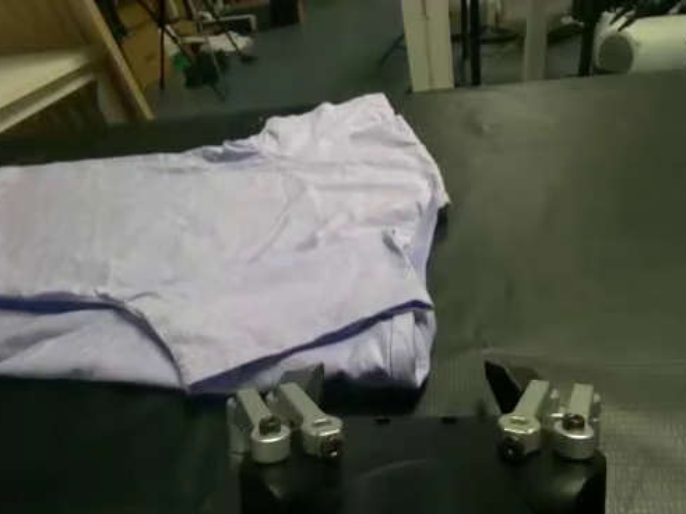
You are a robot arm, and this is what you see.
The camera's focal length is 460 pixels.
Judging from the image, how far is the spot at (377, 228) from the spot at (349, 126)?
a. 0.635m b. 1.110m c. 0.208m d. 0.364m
c
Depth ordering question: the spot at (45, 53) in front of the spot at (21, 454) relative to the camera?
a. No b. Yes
a
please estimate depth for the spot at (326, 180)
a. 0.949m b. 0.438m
b
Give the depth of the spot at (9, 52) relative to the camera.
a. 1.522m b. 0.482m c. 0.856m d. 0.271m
a
